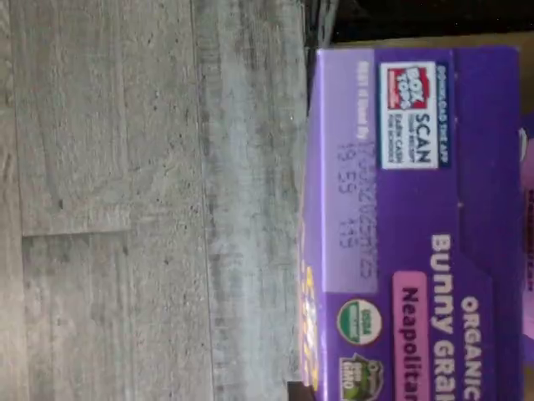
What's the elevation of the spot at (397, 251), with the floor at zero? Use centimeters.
27.5
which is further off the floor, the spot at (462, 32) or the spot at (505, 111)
spot at (505, 111)
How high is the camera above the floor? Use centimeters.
39.0
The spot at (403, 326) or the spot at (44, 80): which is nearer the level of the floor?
spot at (44, 80)
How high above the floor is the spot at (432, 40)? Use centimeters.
7.8
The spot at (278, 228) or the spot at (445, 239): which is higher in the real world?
spot at (445, 239)
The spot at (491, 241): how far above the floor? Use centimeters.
27.5
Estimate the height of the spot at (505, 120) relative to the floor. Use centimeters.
27.5
